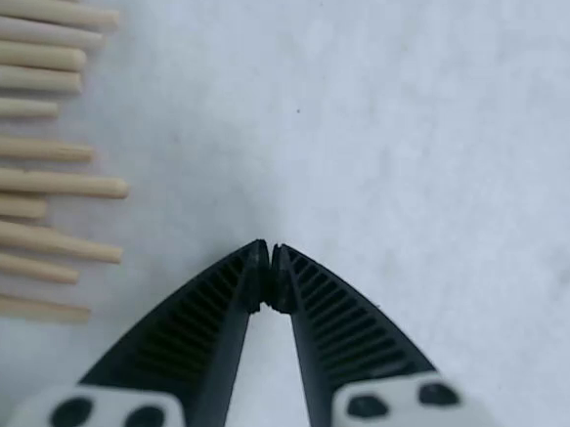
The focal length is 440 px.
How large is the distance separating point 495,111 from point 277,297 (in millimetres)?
101

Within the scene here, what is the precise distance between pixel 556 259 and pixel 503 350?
41mm

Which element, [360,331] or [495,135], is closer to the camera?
[360,331]

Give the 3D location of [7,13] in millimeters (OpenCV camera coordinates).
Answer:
(-75, -55, 121)

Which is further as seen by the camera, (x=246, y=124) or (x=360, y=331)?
(x=246, y=124)

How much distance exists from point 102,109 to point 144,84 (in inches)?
0.56

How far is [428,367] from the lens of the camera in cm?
8.7

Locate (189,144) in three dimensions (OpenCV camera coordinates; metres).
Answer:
(-0.029, -0.021, 0.136)

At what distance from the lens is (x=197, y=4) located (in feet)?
0.43

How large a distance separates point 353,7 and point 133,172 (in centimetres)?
8.7

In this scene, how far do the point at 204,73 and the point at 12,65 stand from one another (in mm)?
52

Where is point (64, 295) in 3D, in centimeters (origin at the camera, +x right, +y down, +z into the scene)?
(-6.6, 2.4, 13.5)

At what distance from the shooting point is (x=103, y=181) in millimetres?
131

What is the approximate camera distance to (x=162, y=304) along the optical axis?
105 mm

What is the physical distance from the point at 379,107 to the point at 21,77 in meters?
0.11

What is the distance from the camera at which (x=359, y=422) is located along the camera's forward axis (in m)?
0.07

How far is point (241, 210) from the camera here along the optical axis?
0.14 metres

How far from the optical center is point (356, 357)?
0.291ft

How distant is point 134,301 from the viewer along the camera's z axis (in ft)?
0.45

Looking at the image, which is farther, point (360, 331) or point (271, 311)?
point (271, 311)

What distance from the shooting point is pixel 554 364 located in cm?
17.3
